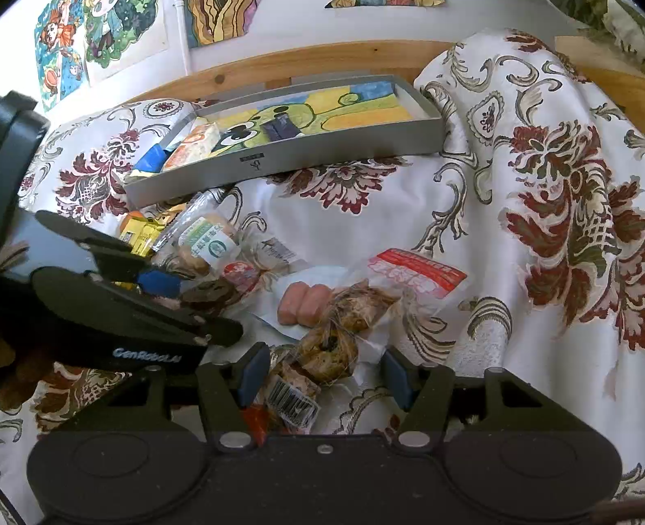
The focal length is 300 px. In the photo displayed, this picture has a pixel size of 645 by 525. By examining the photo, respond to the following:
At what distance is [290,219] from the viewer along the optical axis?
259 millimetres

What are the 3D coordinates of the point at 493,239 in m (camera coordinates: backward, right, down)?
(-0.160, 0.101, -0.015)

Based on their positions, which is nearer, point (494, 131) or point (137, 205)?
point (494, 131)

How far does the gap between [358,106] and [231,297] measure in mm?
338

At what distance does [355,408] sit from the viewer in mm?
132

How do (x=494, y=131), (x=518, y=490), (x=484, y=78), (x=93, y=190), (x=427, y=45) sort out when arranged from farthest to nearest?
(x=427, y=45), (x=93, y=190), (x=484, y=78), (x=494, y=131), (x=518, y=490)

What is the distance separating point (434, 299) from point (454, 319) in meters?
0.018

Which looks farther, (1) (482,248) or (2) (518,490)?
(1) (482,248)

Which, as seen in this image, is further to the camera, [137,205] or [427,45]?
[427,45]

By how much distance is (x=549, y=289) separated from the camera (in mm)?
137

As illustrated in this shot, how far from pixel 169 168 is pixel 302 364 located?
282 millimetres

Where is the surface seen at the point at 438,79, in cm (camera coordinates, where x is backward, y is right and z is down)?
(-32.3, 14.8, -23.9)

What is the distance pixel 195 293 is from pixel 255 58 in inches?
18.34

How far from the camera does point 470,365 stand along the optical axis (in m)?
0.113

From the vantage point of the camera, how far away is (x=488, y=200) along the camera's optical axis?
23.1cm

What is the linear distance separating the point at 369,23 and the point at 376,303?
573mm

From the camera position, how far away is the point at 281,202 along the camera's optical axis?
0.272 metres

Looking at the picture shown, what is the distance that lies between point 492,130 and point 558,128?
94 mm

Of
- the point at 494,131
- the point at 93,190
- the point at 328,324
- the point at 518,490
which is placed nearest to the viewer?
the point at 518,490

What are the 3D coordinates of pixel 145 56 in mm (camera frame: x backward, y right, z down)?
(-489, -403, -476)

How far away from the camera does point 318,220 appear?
25.2 cm

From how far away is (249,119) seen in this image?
44.3 centimetres

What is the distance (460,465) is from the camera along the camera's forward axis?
1.64 inches
